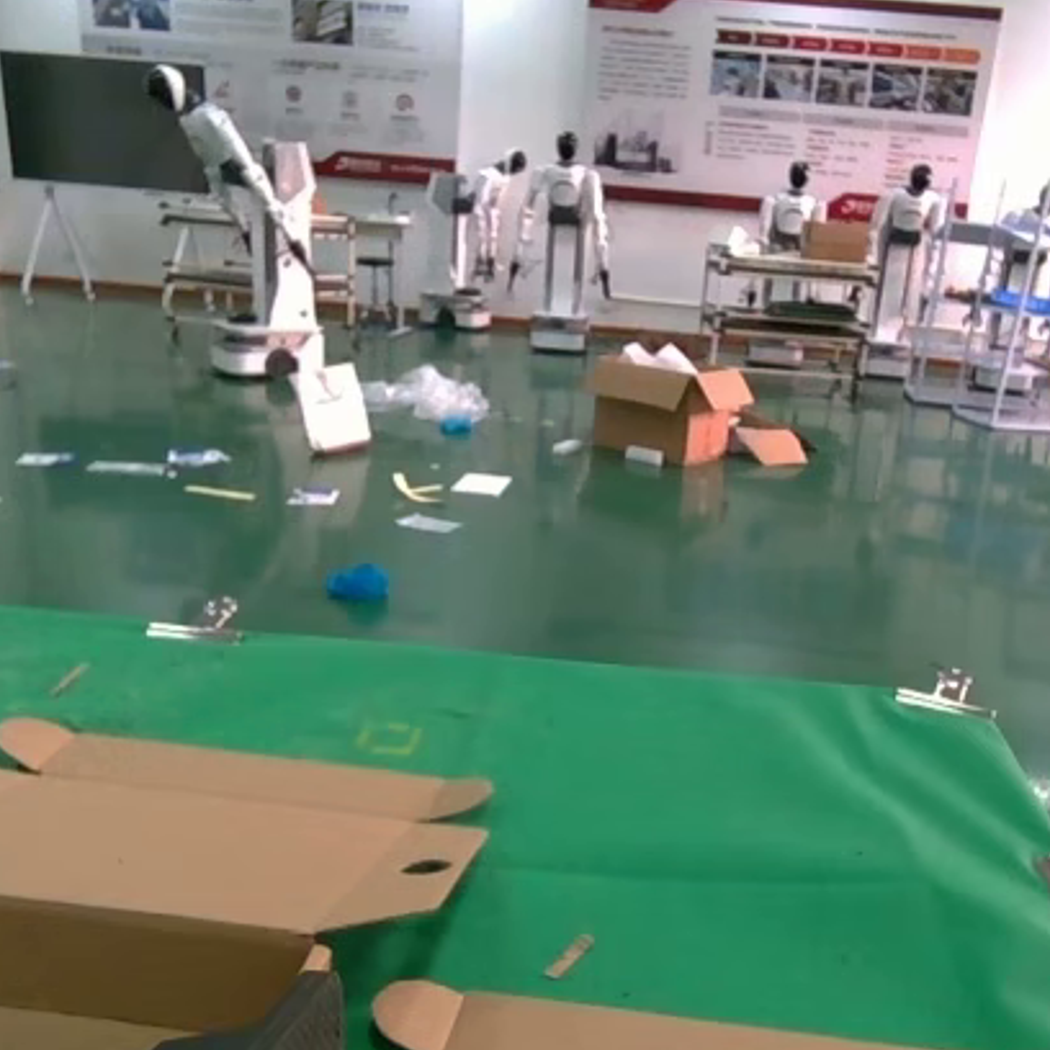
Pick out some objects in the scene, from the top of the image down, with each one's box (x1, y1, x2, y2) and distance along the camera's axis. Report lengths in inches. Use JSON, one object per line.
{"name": "black display board", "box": [0, 51, 206, 193], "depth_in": 262.3}
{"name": "white humanoid robot", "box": [147, 64, 324, 378], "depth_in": 199.7}
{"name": "white humanoid robot", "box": [510, 131, 610, 353], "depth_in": 249.1}
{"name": "white humanoid robot", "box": [419, 149, 528, 332], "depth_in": 277.4}
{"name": "white humanoid robot", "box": [762, 162, 826, 255], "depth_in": 244.5}
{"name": "white humanoid robot", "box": [870, 165, 944, 355], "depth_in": 237.5}
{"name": "open cardboard box", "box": [587, 358, 754, 466], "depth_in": 172.3}
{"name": "clear plastic bag", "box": [363, 365, 489, 425], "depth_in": 191.2}
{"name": "white paper sheet", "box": [453, 474, 512, 497], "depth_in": 153.8}
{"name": "metal binder clip", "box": [147, 597, 242, 643], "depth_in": 32.2}
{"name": "metal binder clip", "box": [896, 667, 996, 721], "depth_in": 31.8}

